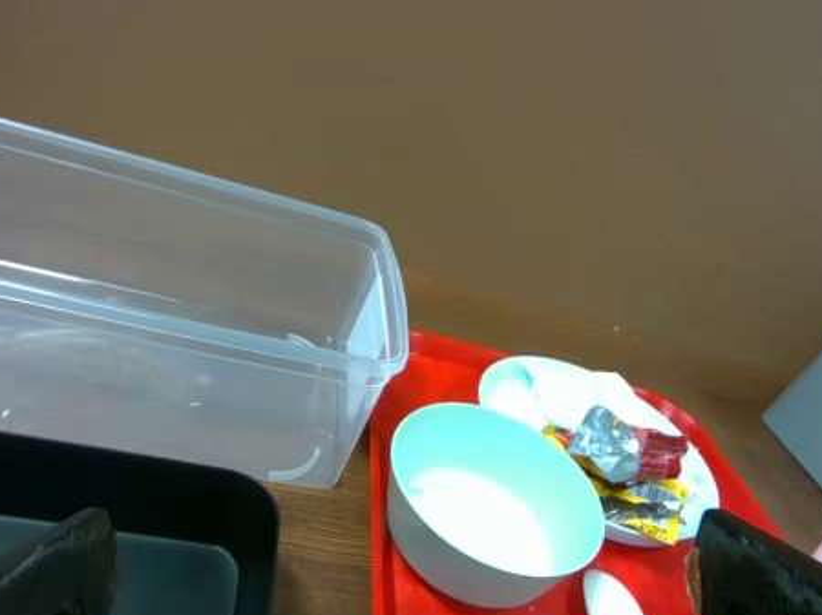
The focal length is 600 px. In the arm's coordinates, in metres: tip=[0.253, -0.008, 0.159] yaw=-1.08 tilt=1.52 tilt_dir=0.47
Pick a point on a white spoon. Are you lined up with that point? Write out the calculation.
White spoon: at (614, 610)
Going straight down, the gripper lands: below the image
Gap right in the image ≈ 0.170 m
Gap up in the image ≈ 0.133 m
Image right, in the arm's axes = (cos(yaw), sin(yaw)) = (cos(-1.08), sin(-1.08)) = (0.471, -0.882)
Image up, in the arm's axes = (-sin(yaw), cos(yaw)) = (0.882, 0.471)
Move = gap right * image right + gap up * image up = 0.170 * (0.471, -0.882) + 0.133 * (0.882, 0.471) = (0.197, -0.087) m
New position = tip + move = (0.253, -0.008) + (0.197, -0.087) = (0.450, -0.095) m
Length of the move = sqrt(0.197^2 + (-0.087)^2) = 0.215 m
Lined up (within 0.02 m)? 0.215 >= 0.02, so no
